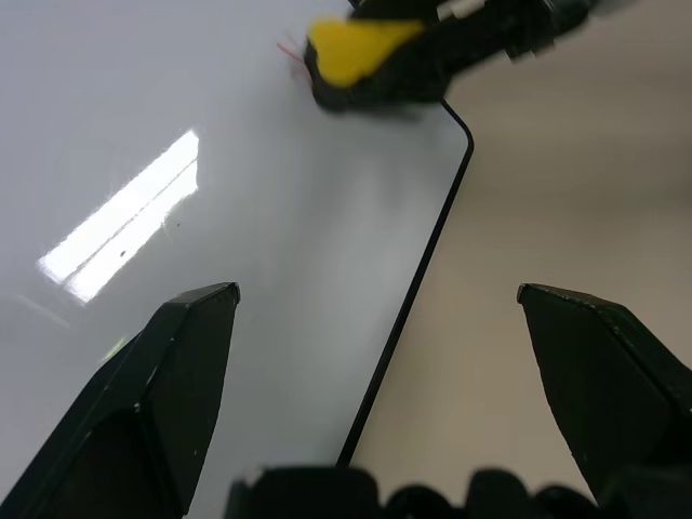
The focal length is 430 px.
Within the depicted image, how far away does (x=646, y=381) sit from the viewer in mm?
64

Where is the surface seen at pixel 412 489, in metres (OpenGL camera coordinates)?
(0.010, -0.036, -0.066)

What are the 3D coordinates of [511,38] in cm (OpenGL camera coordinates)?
(6.4, 8.6, -16.2)

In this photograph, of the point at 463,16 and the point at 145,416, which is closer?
the point at 145,416

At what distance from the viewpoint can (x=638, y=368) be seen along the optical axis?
6.6 cm

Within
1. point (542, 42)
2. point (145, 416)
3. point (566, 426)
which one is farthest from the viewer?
point (542, 42)

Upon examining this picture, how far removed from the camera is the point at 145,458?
6.2cm

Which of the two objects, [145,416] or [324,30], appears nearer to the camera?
[145,416]

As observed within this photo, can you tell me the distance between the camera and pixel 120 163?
0.141 meters

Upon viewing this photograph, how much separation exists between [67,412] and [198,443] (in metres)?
0.023

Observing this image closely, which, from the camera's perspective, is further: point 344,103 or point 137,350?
point 344,103

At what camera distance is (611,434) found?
7.1 cm

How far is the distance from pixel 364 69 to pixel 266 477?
0.167m

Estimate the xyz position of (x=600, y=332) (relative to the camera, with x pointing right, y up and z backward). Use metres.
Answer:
(0.045, -0.013, -0.074)

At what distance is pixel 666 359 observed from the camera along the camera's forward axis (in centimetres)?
6.7

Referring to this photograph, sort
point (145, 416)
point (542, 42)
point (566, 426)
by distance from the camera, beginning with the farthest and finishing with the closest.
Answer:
point (542, 42), point (566, 426), point (145, 416)

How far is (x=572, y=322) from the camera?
0.083 m

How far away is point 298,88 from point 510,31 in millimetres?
92

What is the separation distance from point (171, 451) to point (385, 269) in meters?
0.144

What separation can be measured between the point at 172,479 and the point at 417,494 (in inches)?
1.49

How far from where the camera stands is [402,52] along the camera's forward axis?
0.169 meters

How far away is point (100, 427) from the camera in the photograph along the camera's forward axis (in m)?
0.056
